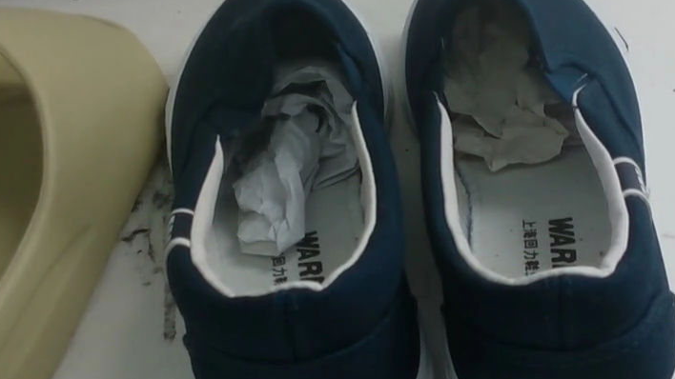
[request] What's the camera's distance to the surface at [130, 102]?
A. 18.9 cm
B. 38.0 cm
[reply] B
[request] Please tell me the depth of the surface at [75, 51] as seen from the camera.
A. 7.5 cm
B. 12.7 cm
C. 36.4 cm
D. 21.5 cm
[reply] C
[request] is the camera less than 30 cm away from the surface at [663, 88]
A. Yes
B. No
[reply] B
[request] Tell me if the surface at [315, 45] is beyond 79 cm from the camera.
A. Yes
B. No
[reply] B
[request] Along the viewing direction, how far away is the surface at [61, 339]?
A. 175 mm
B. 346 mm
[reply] B
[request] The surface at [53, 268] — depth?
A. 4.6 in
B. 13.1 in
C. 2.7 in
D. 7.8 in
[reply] B
